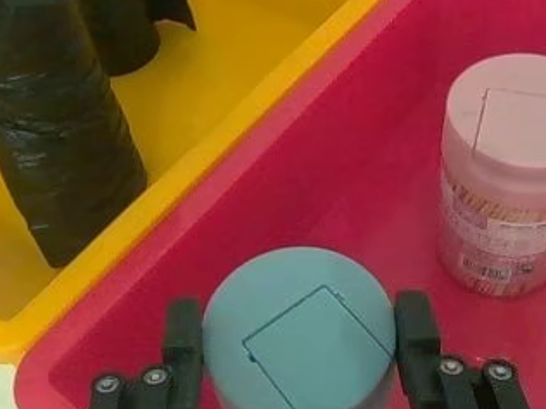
**Question:** How far away from the viewer does the garbage bag at pixel (54, 109) sit? Use inches.
**Answer:** 9.6 inches

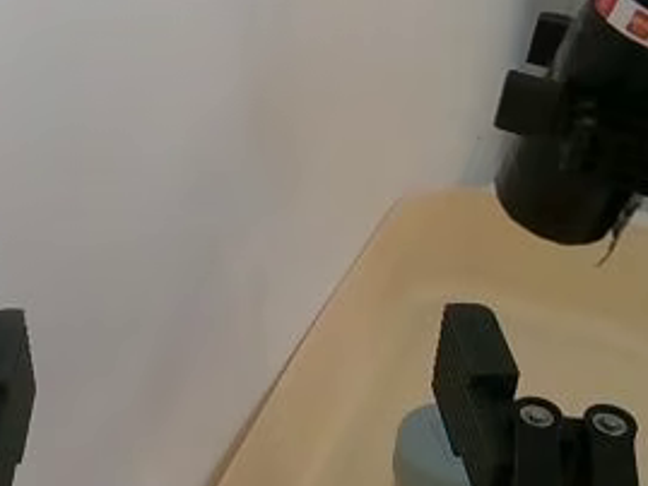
**Question:** How far away from the viewer does the point at (71, 422) sit? Use inches.
**Answer:** 12.1 inches

